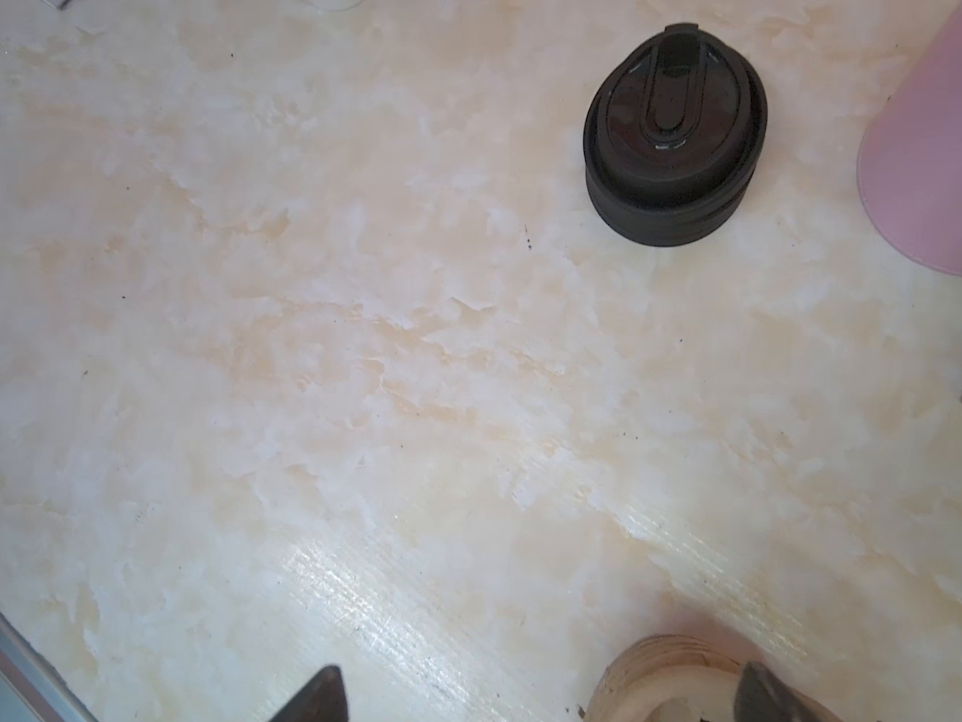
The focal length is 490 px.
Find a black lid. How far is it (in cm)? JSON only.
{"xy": [679, 110], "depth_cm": 23.3}
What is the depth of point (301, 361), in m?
0.286
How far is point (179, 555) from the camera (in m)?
0.279
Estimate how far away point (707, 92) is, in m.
0.235
